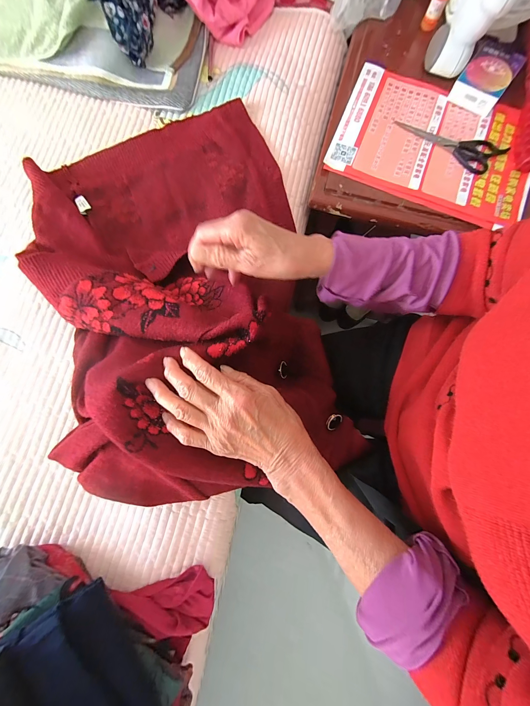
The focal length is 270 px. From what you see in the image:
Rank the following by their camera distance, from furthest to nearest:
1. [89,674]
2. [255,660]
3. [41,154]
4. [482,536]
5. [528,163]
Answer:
[255,660]
[41,154]
[528,163]
[89,674]
[482,536]

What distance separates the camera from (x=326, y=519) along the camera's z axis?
22.9 cm

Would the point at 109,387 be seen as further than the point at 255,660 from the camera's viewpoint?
No

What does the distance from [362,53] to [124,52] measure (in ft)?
1.252

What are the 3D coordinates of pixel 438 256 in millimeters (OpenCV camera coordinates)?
(171, -95, 265)

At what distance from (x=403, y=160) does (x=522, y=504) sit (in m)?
0.453

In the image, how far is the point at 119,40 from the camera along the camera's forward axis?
15.84 inches

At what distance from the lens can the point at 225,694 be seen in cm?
68.8

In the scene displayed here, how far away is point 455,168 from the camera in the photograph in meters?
0.403

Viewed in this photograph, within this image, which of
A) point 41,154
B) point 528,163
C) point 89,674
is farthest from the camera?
point 41,154

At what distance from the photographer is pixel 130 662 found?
255mm

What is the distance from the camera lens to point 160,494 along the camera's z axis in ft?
0.967

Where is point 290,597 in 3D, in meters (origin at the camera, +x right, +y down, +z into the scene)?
(0.075, 0.713, 0.783)

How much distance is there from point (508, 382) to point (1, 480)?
0.535 metres

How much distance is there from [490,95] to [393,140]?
145 mm

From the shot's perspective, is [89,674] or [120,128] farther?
[120,128]

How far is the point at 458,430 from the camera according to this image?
20.6 centimetres

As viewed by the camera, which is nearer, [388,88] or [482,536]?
[482,536]

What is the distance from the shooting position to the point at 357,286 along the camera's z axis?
28.6 centimetres

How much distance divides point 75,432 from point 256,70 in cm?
59.1

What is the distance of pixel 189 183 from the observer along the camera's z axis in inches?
15.89

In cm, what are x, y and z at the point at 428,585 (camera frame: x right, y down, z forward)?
(11.5, 16.4, 18.9)
